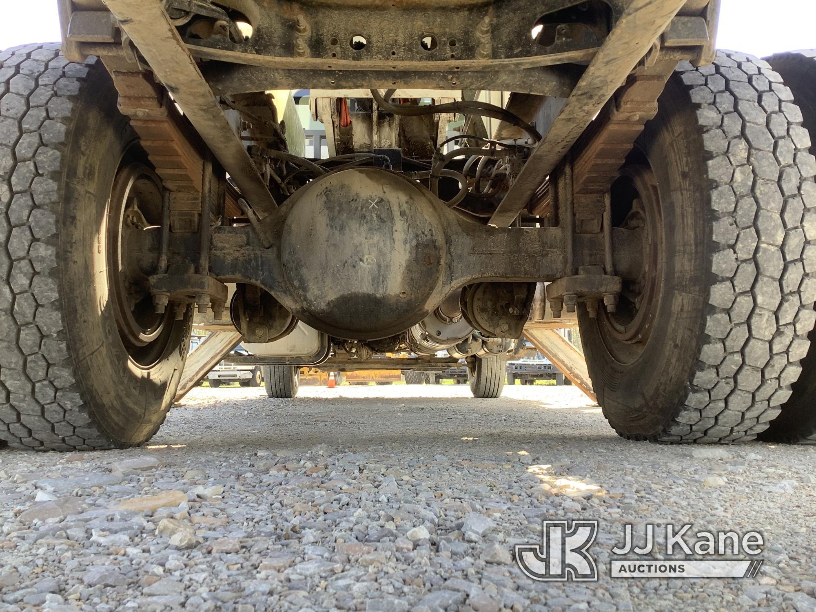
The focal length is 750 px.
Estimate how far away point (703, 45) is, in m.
1.49
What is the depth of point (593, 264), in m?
2.02
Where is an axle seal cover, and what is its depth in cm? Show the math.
Location: (362, 252)
Opposite edges: (360, 338), (365, 167)
Apparent span = sqrt((365 - 360)**2 + (338 - 167)**2) = 171 px
Physical span ~ 43.0 cm
Distance from the camera = focal length * physical span / apparent span = 750 * 43.0 / 171 = 188.6 cm
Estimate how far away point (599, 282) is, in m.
1.96
